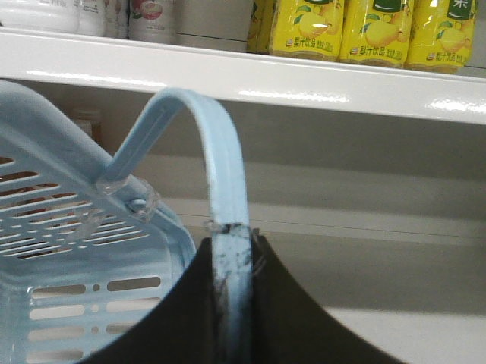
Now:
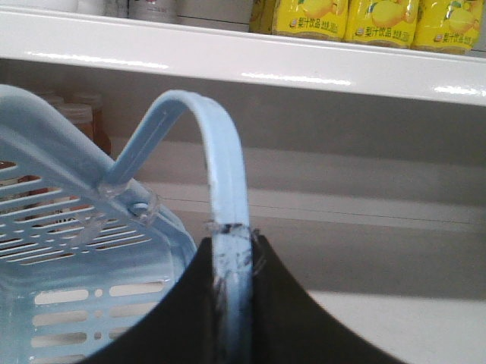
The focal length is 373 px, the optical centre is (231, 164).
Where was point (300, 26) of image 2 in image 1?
[296, 45]
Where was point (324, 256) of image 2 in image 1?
[323, 271]
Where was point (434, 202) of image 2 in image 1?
[432, 215]
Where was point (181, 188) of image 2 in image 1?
[179, 202]
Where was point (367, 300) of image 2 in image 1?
[366, 316]
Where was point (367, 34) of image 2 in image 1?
[362, 53]
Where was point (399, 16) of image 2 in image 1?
[393, 35]
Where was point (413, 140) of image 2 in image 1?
[410, 154]
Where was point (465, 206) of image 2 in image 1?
[463, 220]
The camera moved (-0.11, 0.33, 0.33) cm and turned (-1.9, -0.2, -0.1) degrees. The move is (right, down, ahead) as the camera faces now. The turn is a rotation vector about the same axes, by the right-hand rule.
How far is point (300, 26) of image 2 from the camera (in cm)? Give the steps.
In image 1: (296, 45)
Lens distortion: small
Without the rotation = (296, 45) rotated by (1.9, 0.2, 0.1) degrees = (298, 31)
Parallax in y = 31 − 26 = 5 px, too small to triangulate
Estimated depth ≈ 33.0 cm
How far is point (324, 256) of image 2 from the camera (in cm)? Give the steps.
In image 1: (323, 271)
Lens distortion: small
Without the rotation = (323, 271) rotated by (1.9, 0.2, 0.1) degrees = (323, 258)
Parallax in y = 258 − 256 = 2 px, too small to triangulate
Estimated depth ≈ 56.6 cm
